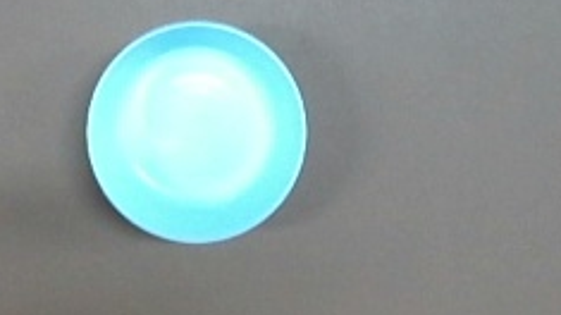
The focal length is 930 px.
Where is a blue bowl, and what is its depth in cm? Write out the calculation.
Pixel: (194, 134)
Edges: (195, 22), (195, 244)
Span in pixels = 244 − 22 = 222 px
True span ≈ 12.6 cm
Distance from the camera = focal length × true span ÷ span in pixels = 930 × 12.6 ÷ 222 = 52.8 cm
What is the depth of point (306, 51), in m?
0.533
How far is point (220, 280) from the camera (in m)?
0.565
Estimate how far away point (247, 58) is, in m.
0.523
